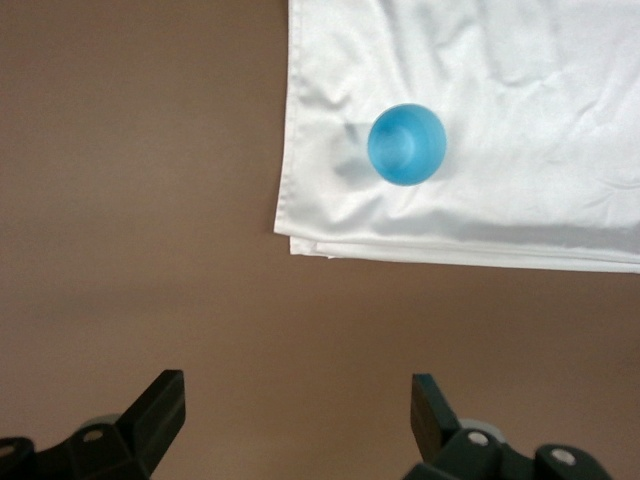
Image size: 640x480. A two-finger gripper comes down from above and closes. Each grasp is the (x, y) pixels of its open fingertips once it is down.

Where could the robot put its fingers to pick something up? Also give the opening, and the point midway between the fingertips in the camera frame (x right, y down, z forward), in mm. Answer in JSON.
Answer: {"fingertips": [[393, 100], [407, 190]], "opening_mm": 90, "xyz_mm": [78, -98, 390]}

